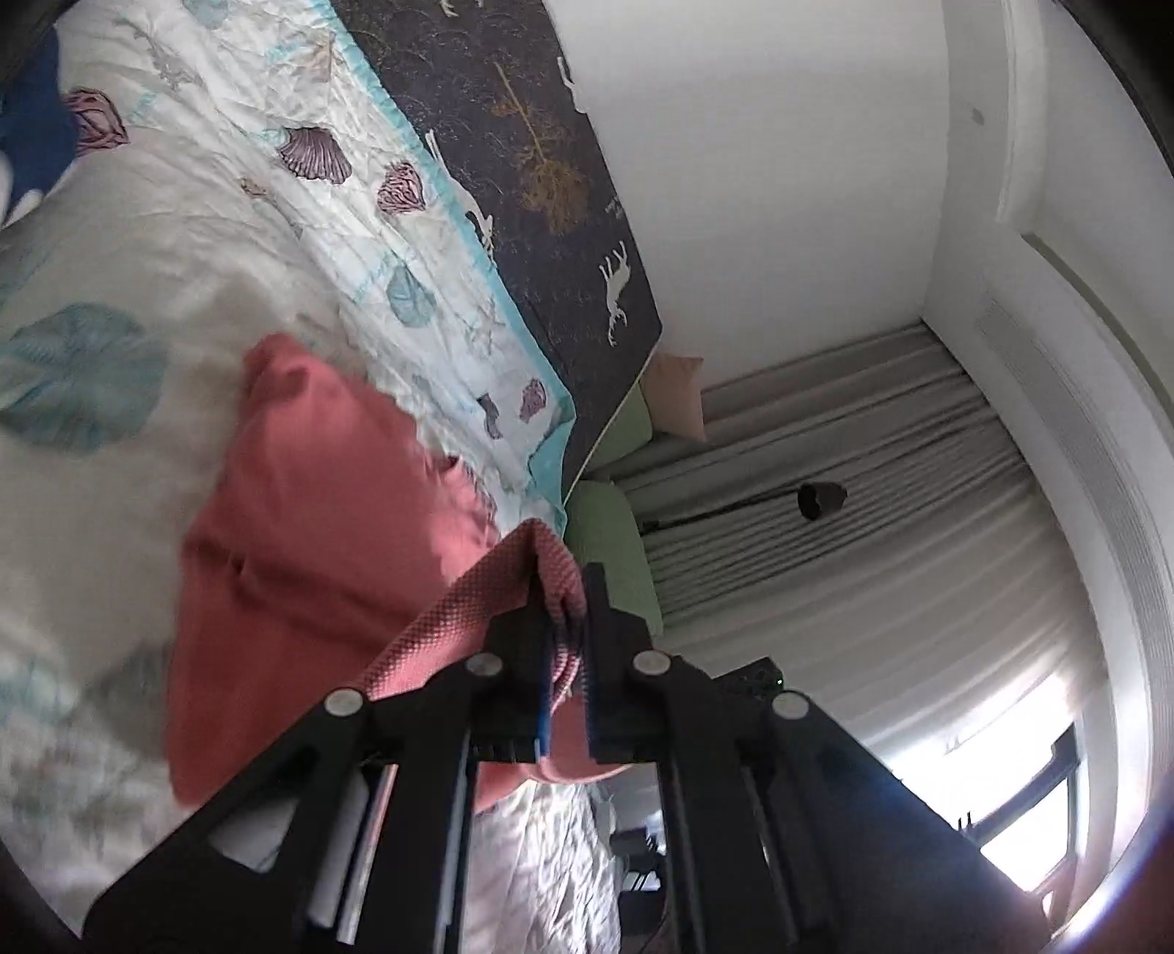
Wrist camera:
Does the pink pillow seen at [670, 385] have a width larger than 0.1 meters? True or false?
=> true
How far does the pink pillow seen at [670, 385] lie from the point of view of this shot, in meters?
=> Depth: 1.48 meters.
